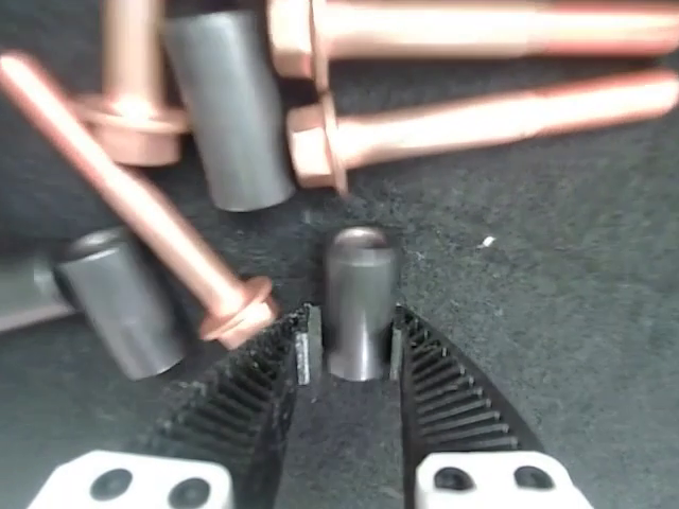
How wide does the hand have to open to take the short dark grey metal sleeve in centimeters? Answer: 1.8 centimetres.
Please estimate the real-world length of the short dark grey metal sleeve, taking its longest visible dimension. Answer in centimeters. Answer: 4.0 centimetres.
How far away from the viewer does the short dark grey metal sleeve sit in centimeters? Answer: 11.3 centimetres.
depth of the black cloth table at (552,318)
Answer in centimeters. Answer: 13.4 centimetres.
